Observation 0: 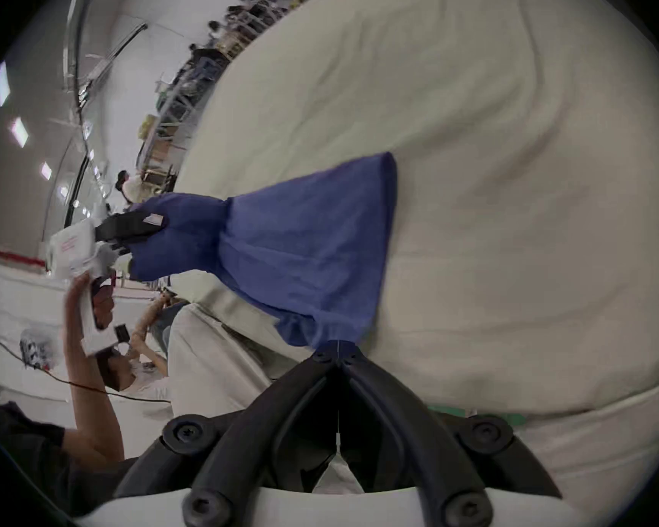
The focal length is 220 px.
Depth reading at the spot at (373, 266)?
Approximately 212 millimeters.

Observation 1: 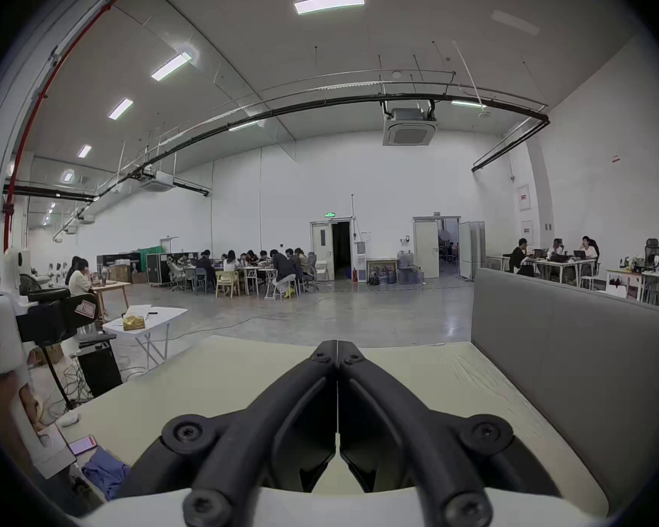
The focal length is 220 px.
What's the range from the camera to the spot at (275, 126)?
5679 millimeters, roughly.

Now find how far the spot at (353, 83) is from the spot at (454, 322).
It's about 4344 millimeters.

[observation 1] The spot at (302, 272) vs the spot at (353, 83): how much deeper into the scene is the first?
The spot at (302, 272) is farther by 2670 millimeters.

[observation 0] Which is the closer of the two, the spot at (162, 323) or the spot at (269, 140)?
the spot at (269, 140)

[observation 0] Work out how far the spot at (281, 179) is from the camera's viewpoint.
It's about 319 millimeters away.

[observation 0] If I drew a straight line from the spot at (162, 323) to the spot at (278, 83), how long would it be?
I get 1144 millimeters.

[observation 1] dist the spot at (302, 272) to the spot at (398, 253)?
Roughly 3318 millimeters.

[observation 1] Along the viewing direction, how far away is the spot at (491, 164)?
Approximately 6054 millimeters.

